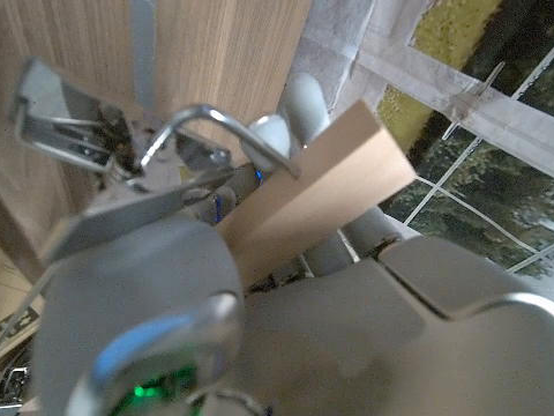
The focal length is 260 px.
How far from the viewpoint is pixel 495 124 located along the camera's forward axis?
288 millimetres

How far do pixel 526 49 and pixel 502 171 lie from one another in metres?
0.11

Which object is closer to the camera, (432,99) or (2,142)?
(2,142)

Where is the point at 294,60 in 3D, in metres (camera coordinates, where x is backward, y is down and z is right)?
(-0.417, -0.216, 0.027)

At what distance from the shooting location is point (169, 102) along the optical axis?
0.801 ft

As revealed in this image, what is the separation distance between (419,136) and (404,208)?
0.10m

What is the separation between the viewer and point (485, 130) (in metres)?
0.29

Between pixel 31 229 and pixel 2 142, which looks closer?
pixel 2 142

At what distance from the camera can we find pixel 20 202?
0.18 metres

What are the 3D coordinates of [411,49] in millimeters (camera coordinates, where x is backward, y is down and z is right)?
(-322, -176, 161)

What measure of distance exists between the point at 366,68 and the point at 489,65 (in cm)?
13.6

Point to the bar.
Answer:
(321, 188)

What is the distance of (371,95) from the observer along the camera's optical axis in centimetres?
37.3

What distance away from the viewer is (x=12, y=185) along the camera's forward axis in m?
0.17

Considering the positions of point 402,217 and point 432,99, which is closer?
point 432,99

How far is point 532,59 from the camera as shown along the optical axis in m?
0.25

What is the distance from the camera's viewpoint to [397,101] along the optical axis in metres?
0.35

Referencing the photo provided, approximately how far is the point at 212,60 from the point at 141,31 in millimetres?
85
